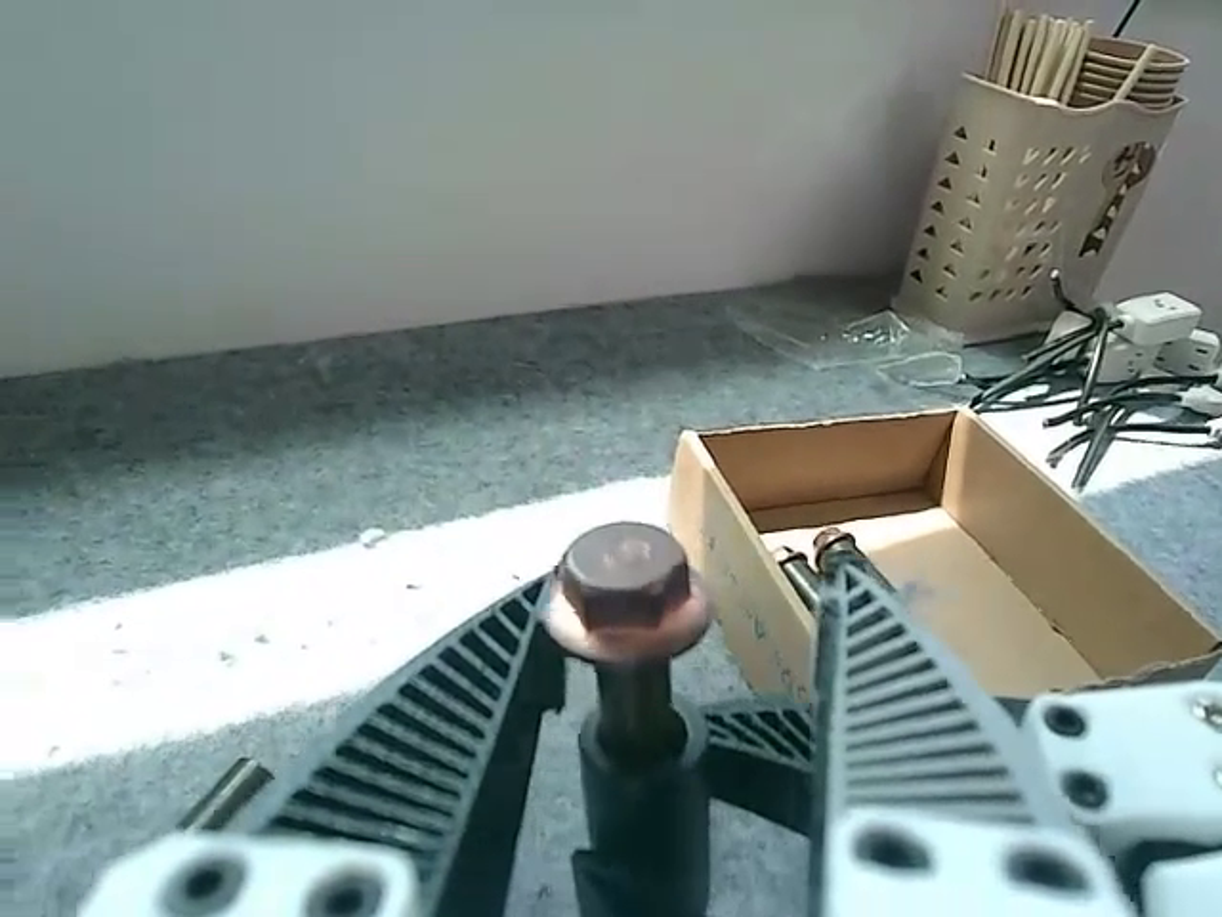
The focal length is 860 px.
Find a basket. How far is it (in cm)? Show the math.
Pixel: (1041, 182)
Edge pixels: (988, 340), (1068, 107)
Apparent span = √((1068 - 988)² + (340 - 107)²) = 246 px
Physical span ≈ 15.5 cm
Depth = focal length × physical span / apparent span = 860 × 15.5 / 246 = 54.2 cm
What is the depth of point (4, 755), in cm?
26.7
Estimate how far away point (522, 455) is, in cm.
42.8
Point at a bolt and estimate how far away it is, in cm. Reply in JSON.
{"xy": [629, 583], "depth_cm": 10.5}
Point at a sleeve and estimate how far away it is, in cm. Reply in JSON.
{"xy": [640, 812], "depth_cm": 11.8}
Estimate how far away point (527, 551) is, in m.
0.372
